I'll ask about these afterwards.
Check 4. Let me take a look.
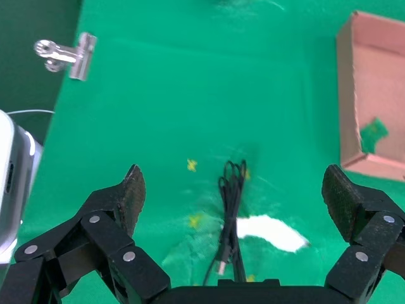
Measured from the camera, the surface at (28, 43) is 1233 mm away.
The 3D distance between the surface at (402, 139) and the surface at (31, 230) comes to 493 mm.
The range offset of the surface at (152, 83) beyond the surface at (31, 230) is 78 mm.
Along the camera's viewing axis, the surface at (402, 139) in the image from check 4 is 393 mm out.
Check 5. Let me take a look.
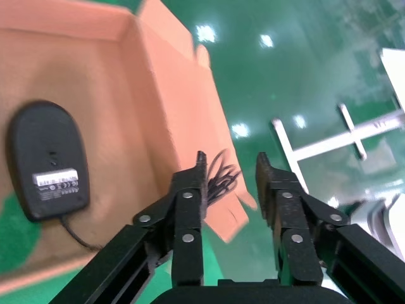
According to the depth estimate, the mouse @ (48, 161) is 267 mm from the camera.
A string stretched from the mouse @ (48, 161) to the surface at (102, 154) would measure 62 mm.
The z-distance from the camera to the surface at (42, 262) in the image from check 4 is 82 mm.
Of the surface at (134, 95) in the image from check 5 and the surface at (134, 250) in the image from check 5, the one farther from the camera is the surface at (134, 95) in the image from check 5.
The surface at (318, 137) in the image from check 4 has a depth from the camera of 374 mm.
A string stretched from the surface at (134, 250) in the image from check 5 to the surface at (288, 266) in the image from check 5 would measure 44 mm.
